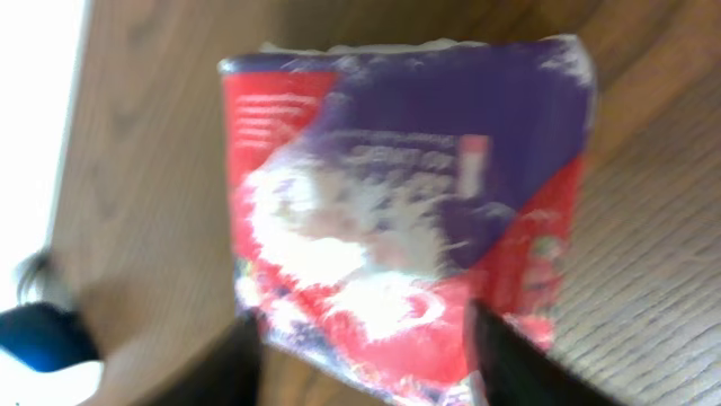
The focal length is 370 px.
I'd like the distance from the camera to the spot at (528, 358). Roughly 0.069 metres from the viewpoint.
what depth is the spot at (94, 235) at About 0.367 metres from the camera.
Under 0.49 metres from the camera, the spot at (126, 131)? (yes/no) yes
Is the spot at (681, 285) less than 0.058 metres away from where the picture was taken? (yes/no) no
